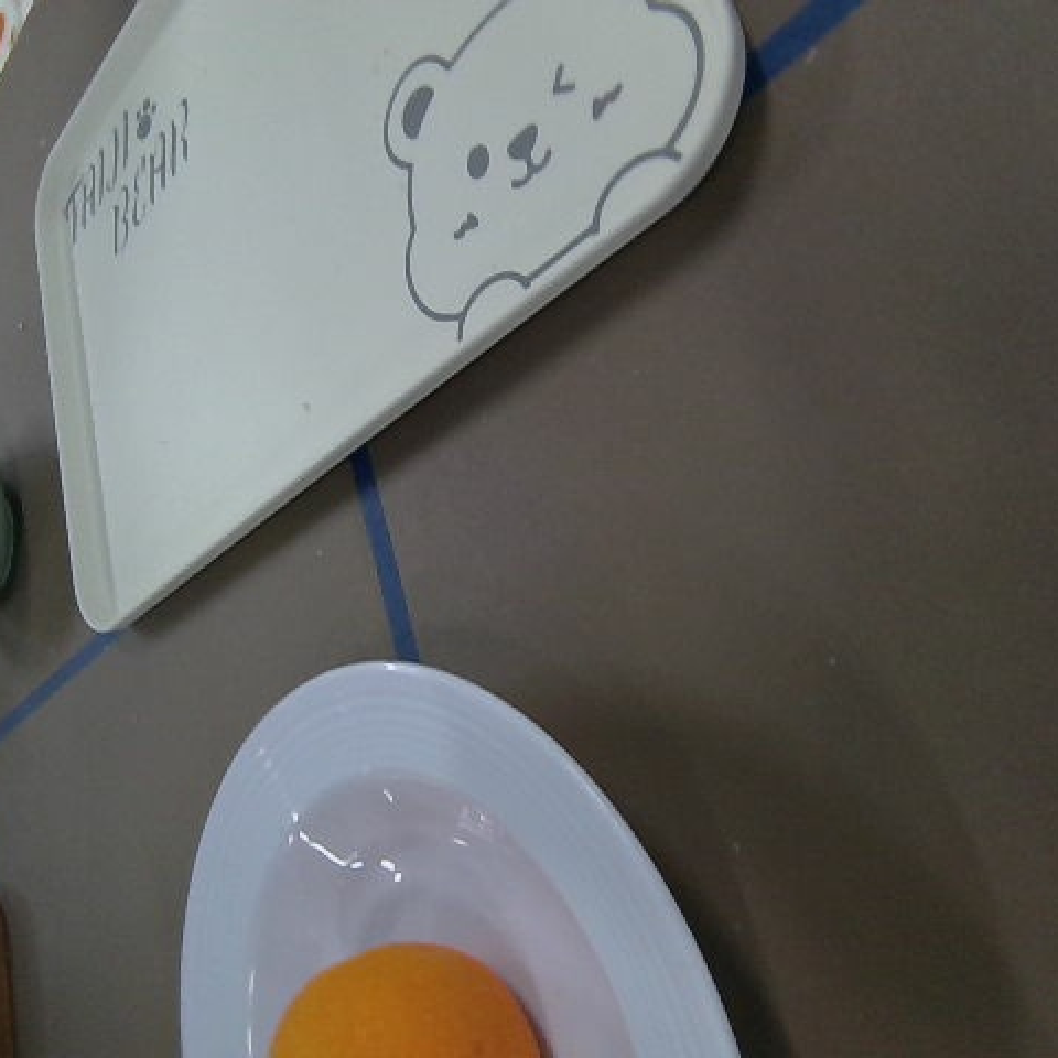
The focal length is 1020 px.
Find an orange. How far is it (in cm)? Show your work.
Pixel: (406, 1001)
Edge pixels: (294, 1000), (516, 1000)
Span in pixels = 516 - 294 = 222 px
Actual span ≈ 5.7 cm
Distance = focal length × actual span / span in pixels = 1020 × 5.7 / 222 = 26.2 cm
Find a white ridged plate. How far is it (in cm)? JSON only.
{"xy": [395, 805], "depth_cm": 28.3}
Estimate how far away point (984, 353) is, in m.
0.197
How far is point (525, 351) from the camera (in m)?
0.288
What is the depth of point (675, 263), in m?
0.252
